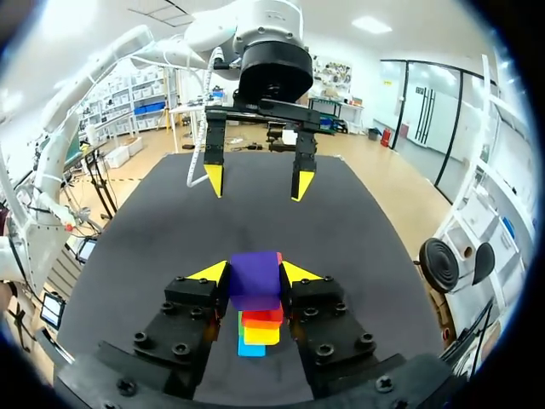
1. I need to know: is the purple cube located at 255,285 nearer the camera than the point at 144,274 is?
yes
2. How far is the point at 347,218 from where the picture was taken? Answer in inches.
14.4 in
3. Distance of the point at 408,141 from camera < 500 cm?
yes
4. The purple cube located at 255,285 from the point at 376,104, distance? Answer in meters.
5.326 m
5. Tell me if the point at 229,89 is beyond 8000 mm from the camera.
no
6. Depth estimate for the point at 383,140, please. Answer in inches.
136.2 in
